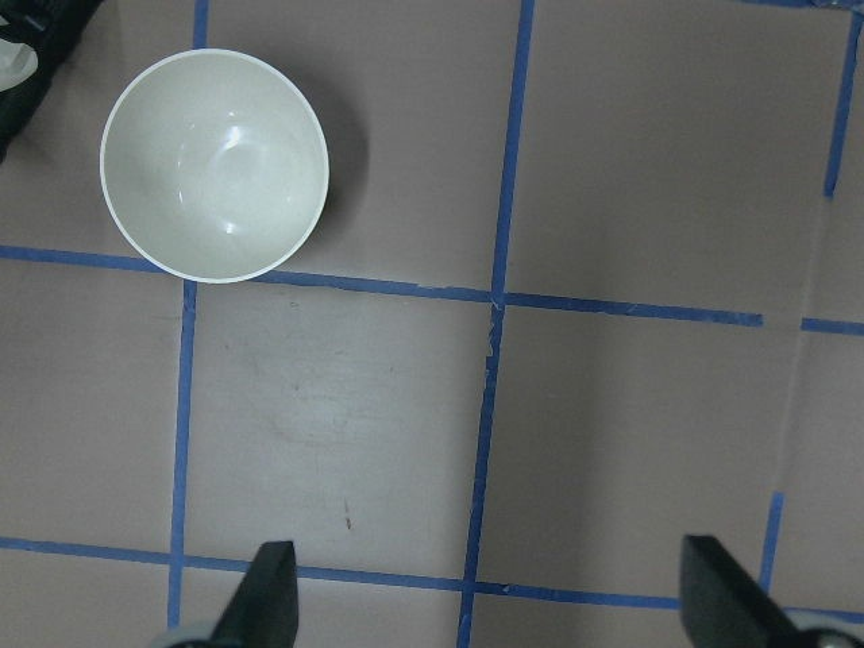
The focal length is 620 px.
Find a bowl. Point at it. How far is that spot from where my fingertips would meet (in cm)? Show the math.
Where the fingertips would meet: pixel (483, 550), depth ≈ 16.0 cm
Bowl: pixel (213, 169), depth ≈ 48.5 cm
Ahead = object depth - fingertip depth = 48.5 - 16.0 = 32.5 cm
Right of the fingertips ≈ -18.6 cm
Down from the fingertips ≈ -17.8 cm
Straight-line distance = √(ahead² + right² + down²) = √(32.5² + (-18.6)² + (-17.8)²) = 41.5 cm
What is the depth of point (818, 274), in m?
0.484
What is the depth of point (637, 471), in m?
0.506
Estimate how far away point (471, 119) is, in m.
0.475
